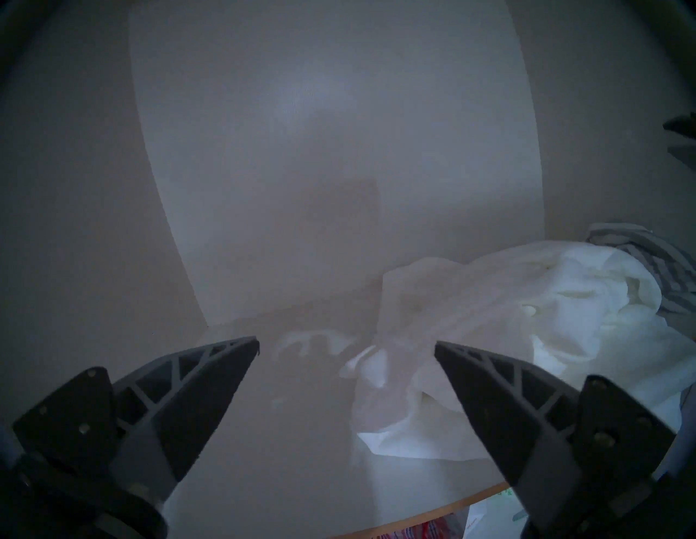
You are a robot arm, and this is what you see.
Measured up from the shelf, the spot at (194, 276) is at 5.2 inches.
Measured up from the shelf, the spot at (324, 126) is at 14.9 inches.
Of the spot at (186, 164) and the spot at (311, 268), the spot at (311, 268) is lower.
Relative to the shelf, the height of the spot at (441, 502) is 0.0 inches.
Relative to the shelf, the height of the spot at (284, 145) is 14.1 inches.
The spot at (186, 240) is 8.4 inches above the shelf.
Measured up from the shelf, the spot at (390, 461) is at 0.0 inches.
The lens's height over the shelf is 9.3 inches.
